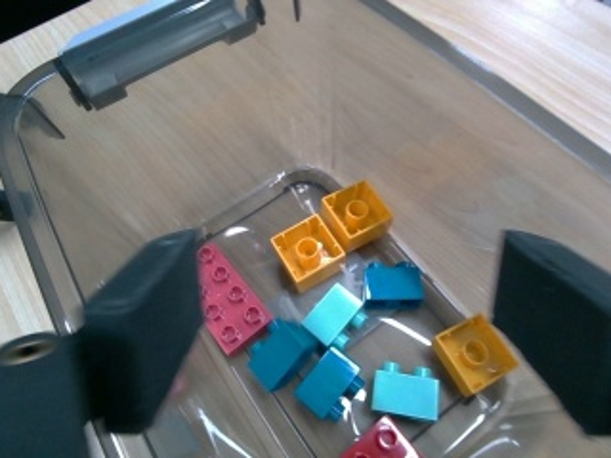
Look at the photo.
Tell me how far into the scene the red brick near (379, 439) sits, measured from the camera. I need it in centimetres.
It's roughly 18.8 cm from the lens.
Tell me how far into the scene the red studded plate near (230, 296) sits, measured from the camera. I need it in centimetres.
It's roughly 23.3 cm from the lens.
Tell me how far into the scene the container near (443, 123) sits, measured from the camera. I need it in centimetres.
It's roughly 17.8 cm from the lens.
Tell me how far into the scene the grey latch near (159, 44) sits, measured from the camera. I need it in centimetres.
It's roughly 19.4 cm from the lens.
